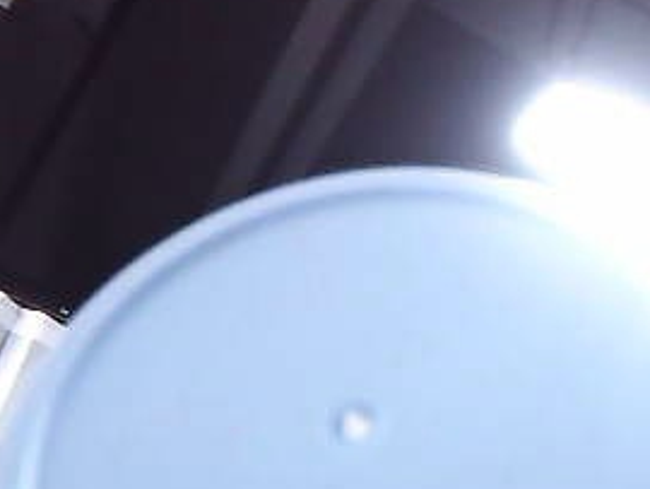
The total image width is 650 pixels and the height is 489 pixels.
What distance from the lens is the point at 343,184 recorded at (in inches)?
4.00

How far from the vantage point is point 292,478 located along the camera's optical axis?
0.270ft

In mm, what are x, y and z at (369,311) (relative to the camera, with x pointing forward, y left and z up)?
(91, -4, -6)

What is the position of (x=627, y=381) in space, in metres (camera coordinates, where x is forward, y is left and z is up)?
(0.082, -0.023, -0.010)

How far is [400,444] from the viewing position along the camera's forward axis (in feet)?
0.270

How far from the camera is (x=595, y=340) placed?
0.085m

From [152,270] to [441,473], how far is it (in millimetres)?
33

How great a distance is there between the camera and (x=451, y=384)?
0.279 ft

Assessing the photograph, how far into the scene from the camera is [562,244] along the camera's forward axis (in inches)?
3.62

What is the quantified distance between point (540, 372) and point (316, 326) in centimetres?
1.9

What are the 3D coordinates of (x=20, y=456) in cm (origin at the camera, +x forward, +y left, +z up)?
(8.8, 2.4, -1.7)

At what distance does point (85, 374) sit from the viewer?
92mm

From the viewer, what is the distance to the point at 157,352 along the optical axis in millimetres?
93

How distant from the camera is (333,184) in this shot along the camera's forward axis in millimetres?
102
